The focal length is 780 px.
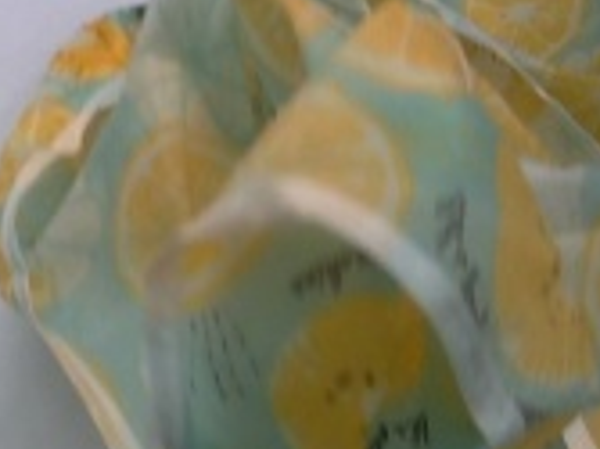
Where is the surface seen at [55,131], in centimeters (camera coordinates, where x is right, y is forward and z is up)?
(-7.1, 22.6, 2.7)

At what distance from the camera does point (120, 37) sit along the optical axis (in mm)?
269

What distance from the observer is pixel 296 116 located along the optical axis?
5.42 inches

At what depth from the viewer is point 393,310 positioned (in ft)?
0.442

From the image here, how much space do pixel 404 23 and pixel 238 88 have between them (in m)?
0.040

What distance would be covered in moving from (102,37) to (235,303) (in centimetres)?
16.2

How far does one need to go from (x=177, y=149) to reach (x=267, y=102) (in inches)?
0.94

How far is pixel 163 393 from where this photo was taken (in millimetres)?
148

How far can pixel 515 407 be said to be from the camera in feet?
0.465

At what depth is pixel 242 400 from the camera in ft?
0.471

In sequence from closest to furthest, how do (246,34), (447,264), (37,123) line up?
(447,264) < (246,34) < (37,123)

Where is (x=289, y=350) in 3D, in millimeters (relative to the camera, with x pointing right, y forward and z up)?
(-2, 139, -23)

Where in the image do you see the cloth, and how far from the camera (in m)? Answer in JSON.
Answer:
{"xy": [368, 317], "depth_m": 0.135}

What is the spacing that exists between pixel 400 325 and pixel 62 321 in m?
0.090

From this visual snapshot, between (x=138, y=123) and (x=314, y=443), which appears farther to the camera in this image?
(x=138, y=123)

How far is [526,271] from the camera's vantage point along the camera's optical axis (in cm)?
14.4

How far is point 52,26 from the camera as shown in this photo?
350 mm

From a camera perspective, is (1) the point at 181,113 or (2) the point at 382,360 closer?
(2) the point at 382,360
